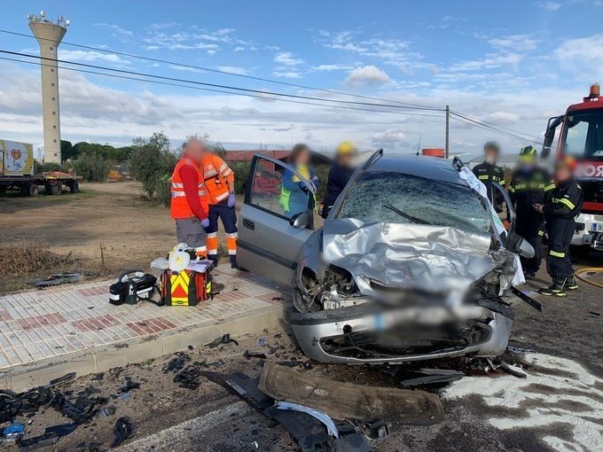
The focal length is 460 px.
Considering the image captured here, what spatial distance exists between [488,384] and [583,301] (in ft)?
12.1

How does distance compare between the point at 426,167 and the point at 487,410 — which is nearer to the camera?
the point at 487,410

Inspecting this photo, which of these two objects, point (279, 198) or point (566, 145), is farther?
point (566, 145)

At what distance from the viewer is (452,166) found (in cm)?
555

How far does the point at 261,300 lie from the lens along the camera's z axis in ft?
18.9

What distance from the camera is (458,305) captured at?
133 inches

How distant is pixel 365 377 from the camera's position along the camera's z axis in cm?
403

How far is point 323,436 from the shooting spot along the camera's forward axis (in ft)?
9.71

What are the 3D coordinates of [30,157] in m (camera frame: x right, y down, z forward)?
(-15.48, -3.93, 26.52)

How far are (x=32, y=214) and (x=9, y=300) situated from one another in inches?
568

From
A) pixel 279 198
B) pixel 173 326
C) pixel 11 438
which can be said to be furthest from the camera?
pixel 279 198

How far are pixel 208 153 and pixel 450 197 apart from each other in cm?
350

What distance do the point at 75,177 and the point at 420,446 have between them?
30670 millimetres

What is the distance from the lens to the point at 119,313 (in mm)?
5145

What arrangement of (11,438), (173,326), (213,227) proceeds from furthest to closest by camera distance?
(213,227) → (173,326) → (11,438)

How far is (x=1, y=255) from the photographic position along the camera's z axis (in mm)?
7141

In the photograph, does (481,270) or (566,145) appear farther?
(566,145)

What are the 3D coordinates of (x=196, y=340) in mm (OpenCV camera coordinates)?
(-1061, 1160, 4688)

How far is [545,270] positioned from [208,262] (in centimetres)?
656

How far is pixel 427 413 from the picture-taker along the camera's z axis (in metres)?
3.36

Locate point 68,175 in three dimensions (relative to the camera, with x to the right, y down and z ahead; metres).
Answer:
(-14.60, -3.20, 29.11)

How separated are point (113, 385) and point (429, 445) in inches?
100

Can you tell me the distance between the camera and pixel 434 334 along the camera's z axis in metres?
3.36
